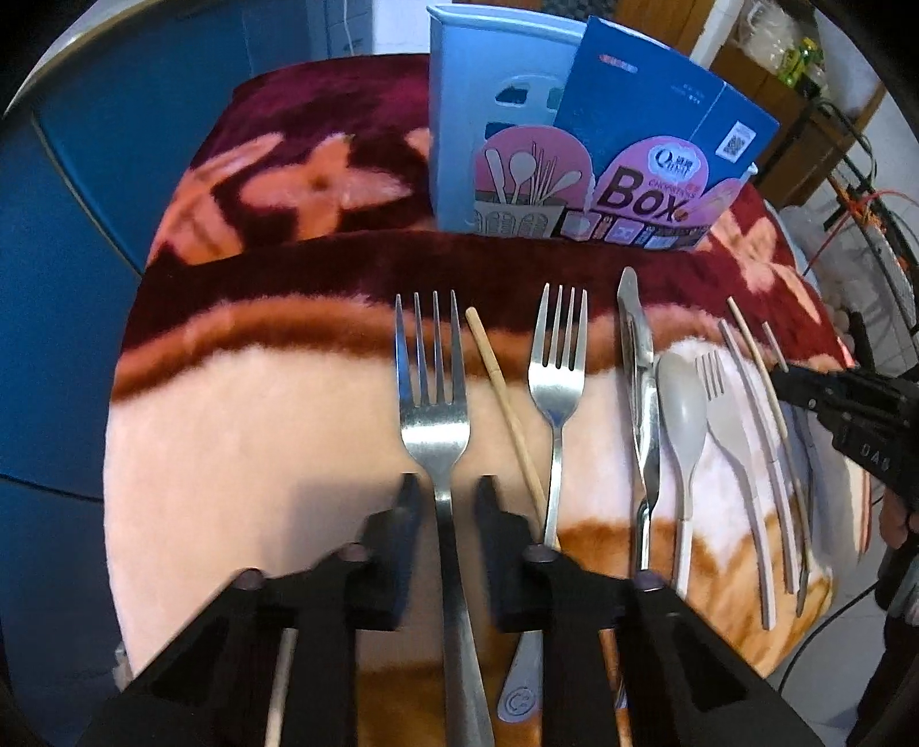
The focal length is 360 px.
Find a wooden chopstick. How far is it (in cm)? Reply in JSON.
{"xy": [480, 335], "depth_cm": 14.2}
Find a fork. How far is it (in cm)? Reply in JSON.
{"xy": [435, 426], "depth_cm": 12.8}
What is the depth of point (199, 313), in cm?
13.6
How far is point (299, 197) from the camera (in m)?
0.17
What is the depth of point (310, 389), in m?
0.13
